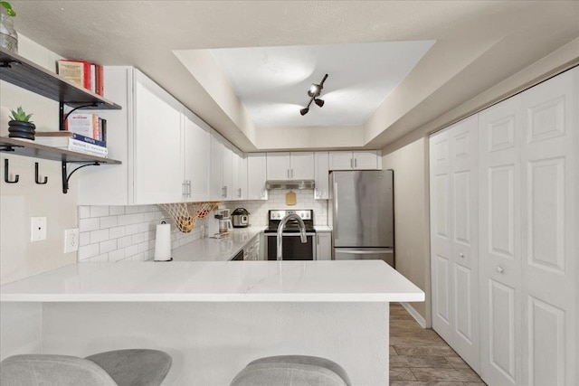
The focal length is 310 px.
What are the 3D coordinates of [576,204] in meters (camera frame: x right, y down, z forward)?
(1.42, 0.06, 1.54)

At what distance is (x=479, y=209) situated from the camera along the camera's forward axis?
7.58ft

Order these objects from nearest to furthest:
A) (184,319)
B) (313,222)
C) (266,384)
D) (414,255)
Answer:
(266,384)
(184,319)
(414,255)
(313,222)

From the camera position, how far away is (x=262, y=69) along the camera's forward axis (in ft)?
8.07

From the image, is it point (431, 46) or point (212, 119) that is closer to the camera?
point (431, 46)

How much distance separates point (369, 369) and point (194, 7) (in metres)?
1.74

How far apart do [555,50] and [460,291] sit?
1884 mm

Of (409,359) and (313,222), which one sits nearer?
(409,359)

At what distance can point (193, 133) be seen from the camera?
2.53 metres

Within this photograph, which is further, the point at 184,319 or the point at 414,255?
the point at 414,255

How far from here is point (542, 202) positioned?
68.1 inches

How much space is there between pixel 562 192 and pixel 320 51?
1648 mm

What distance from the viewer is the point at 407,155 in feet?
12.1

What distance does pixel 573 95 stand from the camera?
1.55 m

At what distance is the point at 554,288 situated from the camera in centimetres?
165

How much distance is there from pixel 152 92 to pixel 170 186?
0.60 m

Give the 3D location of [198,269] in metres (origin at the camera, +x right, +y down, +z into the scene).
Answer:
(-0.45, 0.38, 1.54)

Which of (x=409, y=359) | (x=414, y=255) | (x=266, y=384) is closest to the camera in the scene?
(x=266, y=384)

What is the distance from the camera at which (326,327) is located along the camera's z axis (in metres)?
1.49

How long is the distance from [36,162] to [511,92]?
265 cm

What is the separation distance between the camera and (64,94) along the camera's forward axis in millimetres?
1440

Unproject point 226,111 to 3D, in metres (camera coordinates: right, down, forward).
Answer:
(-0.53, -0.69, 2.62)

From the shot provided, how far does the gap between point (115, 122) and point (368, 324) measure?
165 cm
